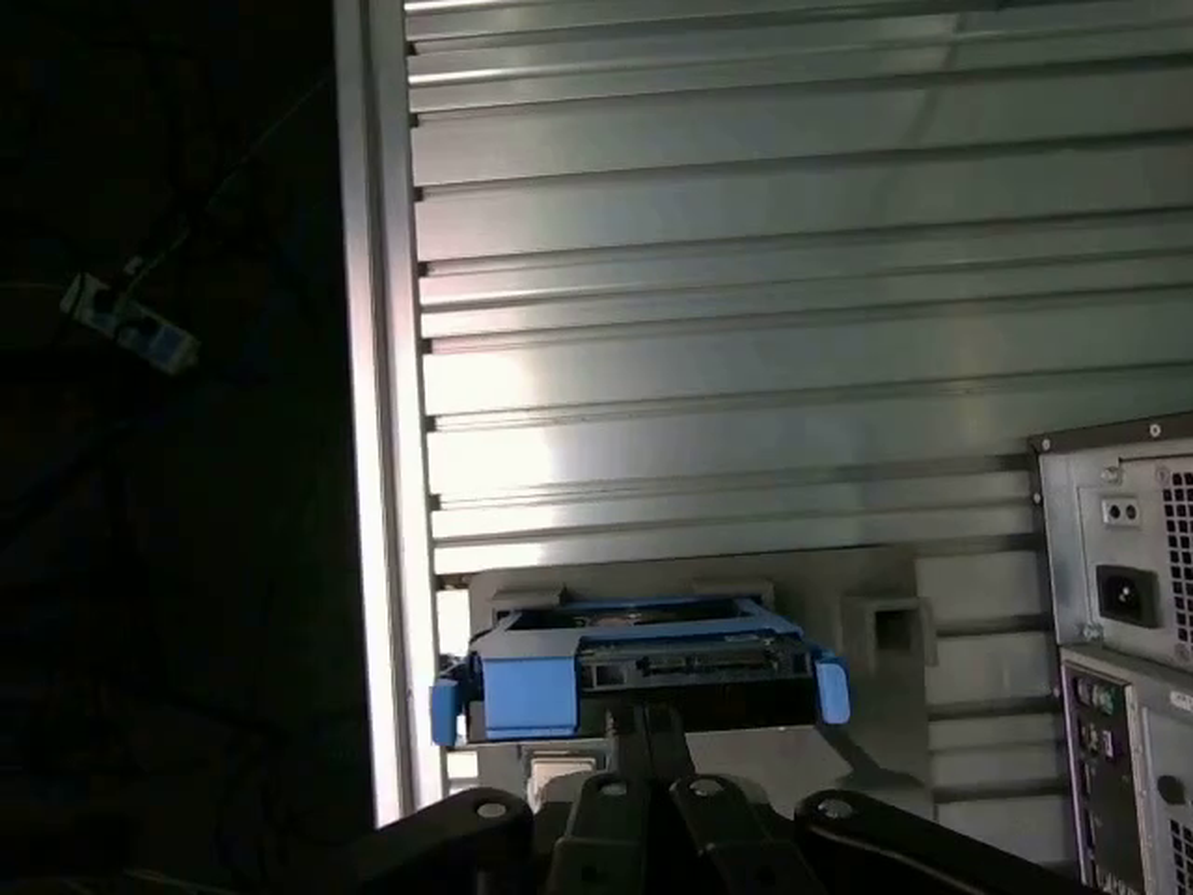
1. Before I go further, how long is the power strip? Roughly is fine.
About 25 centimetres.
